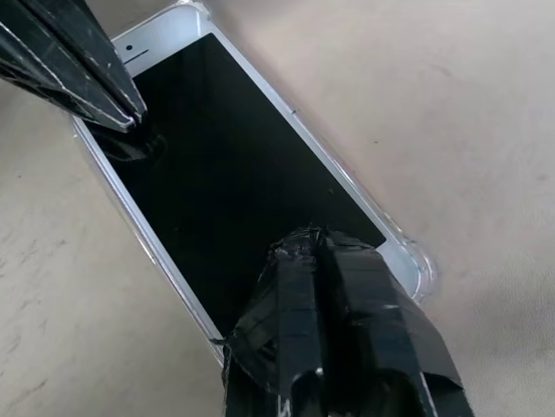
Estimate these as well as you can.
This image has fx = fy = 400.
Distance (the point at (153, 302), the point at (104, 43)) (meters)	0.069
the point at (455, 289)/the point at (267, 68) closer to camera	point at (455, 289)
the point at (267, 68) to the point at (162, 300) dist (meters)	0.080
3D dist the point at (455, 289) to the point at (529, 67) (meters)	0.075
